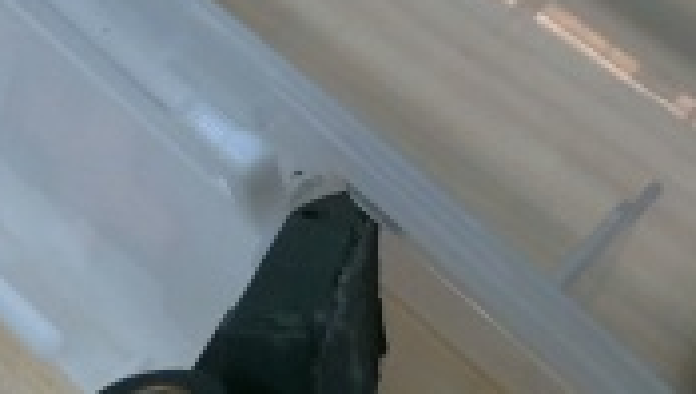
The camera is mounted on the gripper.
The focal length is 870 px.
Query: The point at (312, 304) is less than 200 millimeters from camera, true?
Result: Yep.
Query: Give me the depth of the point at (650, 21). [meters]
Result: Looks like 0.19 meters.
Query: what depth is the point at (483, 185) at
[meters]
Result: Estimated at 0.19 meters.
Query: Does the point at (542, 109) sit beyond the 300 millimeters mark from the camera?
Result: Nope.
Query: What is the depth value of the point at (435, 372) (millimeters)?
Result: Estimated at 175 millimeters.
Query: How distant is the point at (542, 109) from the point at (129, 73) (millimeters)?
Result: Approximately 104 millimeters.
